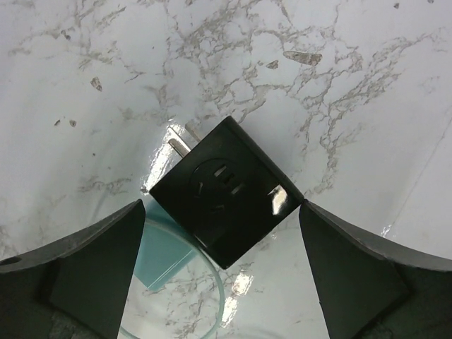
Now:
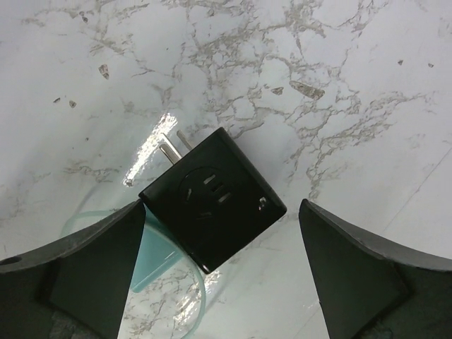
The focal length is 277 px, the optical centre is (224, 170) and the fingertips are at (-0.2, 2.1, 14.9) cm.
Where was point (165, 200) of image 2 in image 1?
[176, 197]
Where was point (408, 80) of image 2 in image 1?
[409, 23]
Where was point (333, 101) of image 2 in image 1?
[333, 62]
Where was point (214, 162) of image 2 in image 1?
[223, 153]
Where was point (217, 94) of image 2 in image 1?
[212, 82]
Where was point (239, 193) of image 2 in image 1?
[252, 182]
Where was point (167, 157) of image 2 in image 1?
[177, 152]
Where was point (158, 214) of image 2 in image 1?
[170, 212]
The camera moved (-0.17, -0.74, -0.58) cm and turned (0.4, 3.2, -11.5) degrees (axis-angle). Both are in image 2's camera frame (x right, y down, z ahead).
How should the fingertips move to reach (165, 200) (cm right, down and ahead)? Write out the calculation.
Same point in image 1: (176, 197)
Lens distortion: small
With the camera's turn undone = (176, 197) rotated by (-0.4, -3.2, 11.5) degrees = (155, 187)
Disparity in y = 187 - 200 = -13 px
Pixels from centre = 187 - 170 = 17 px
Depth = (focal length × move down - pixels from centre × move ahead) / disparity = (277 × (-0.74) - 17 × (-0.58)) / (-13) = (-204.98 - (-9.86)) / (-13) = -195.12 / (-13) = 15.0 cm
Right of the camera = (x - centre x) × depth / focal length = (165 - 224) × 15.0 / 277 = -3.2 cm
Down from the camera = (y - centre y) × depth / focal length = (200 - 170) × 15.0 / 277 = 1.6 cm
Offset = (right, down, depth) - fingertips = (-3.2, 1.6, 15.0) - (-0.2, 2.1, 14.9) = (-3.0, -0.5, 0.1) cm
If I closed now, would that point be between the fingertips? maybe
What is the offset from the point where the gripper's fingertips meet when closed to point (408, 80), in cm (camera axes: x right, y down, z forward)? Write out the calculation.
Same point in image 1: (409, 23)
Lens distortion: small
With the camera's turn undone = (409, 23) rotated by (-0.4, -3.2, 11.5) degrees = (411, 67)
Disparity in y = 67 - 80 = -13 px
Pixels from centre = 67 - 170 = -103 px
Depth = (focal length × move down - pixels from centre × move ahead) / disparity = (277 × (-0.74) - (-103) × (-0.58)) / (-13) = (-204.98 - 59.74) / (-13) = -264.72 / (-13) = 20.4 cm
Right of the camera ≈ 13.7 cm
Down from the camera ≈ -6.7 cm
Offset = (right, down, depth) - fingertips = (13.7, -6.7, 20.4) - (-0.2, 2.1, 14.9) = (13.9, -8.8, 5.5) cm
If I closed now, would that point be between the fingertips? no
